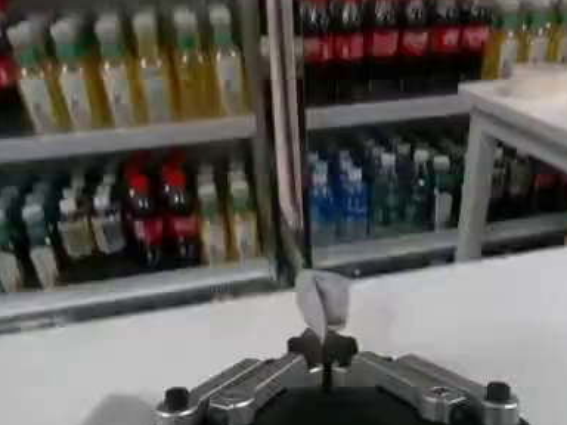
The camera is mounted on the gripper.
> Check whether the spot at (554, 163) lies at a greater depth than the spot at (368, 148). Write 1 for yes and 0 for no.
0
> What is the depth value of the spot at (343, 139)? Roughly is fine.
50 inches
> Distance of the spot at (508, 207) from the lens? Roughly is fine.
48 inches
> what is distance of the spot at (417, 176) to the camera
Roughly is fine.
45 inches
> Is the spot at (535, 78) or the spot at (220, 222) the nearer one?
the spot at (535, 78)
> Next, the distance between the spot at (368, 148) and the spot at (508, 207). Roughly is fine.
15 inches
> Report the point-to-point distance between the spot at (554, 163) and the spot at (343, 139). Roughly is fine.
24 inches
